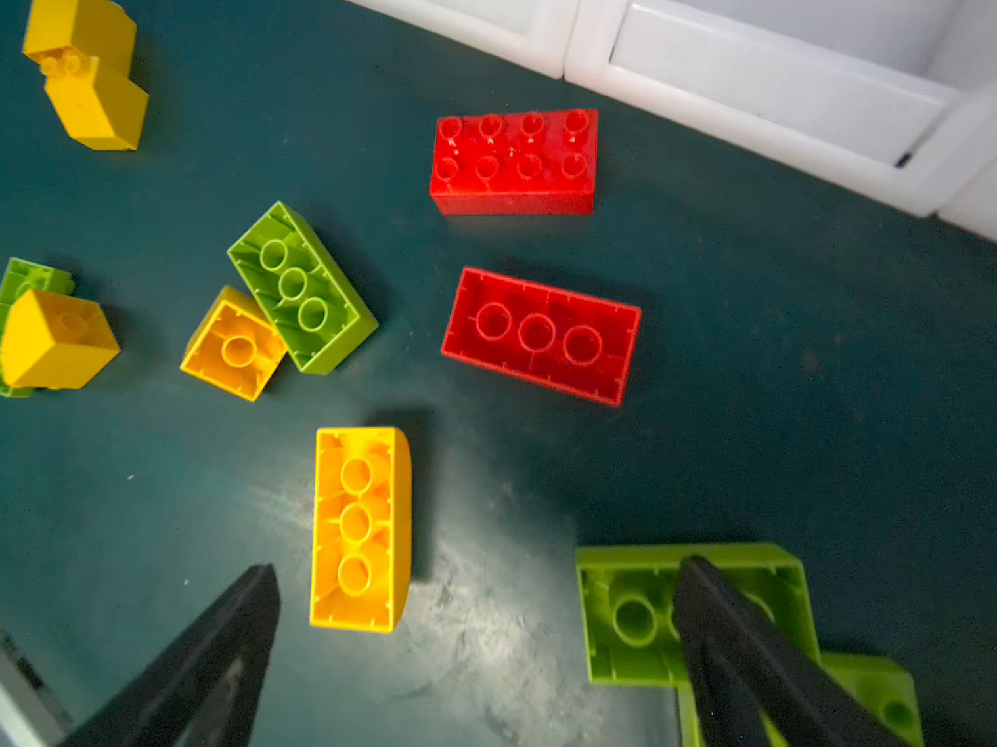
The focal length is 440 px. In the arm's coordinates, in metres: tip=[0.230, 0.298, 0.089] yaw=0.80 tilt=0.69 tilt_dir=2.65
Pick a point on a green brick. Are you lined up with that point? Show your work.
Green brick: at (624, 619)
Where the gripper would land, going straight down: (501, 513)
Gap right in the picture ~ 0.041 m
Gap up in the picture ~ -0.025 m
Picture right, in the arm's axes = (cos(yaw), sin(yaw)) = (cos(0.80), sin(0.80)) = (0.697, 0.717)
Picture up, in the arm's axes = (-sin(yaw), cos(yaw)) = (-0.717, 0.697)
Move = gap right * picture right + gap up * picture up = 0.041 * (0.697, 0.717) + (-0.025) * (-0.717, 0.697) = (0.047, 0.012) m
Target = tip + move = (0.230, 0.298) + (0.047, 0.012) = (0.277, 0.310) m
Distance to move = sqrt(0.047**2 + 0.012**2) = 0.049 m
Lined up (within 0.02 m)? 0.049 >= 0.02, so no
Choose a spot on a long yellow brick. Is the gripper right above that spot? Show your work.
Long yellow brick: at (362, 526)
Where the gripper would land, going straight down: (501, 513)
Gap right in the picture ~ -0.051 m
Gap up in the picture ~ -0.003 m
Picture right, in the arm's axes = (cos(yaw), sin(yaw)) = (cos(0.80), sin(0.80)) = (0.697, 0.717)
Picture up, in the arm's axes = (-sin(yaw), cos(yaw)) = (-0.717, 0.697)
Move = gap right * picture right + gap up * picture up = -0.051 * (0.697, 0.717) + (-0.003) * (-0.717, 0.697) = (-0.033, -0.039) m
Target = tip + move = (0.230, 0.298) + (-0.033, -0.039) = (0.197, 0.259) m
Distance to move = sqrt((-0.033)**2 + (-0.039)**2) = 0.051 m
Lined up (within 0.02 m)? 0.051 >= 0.02, so no
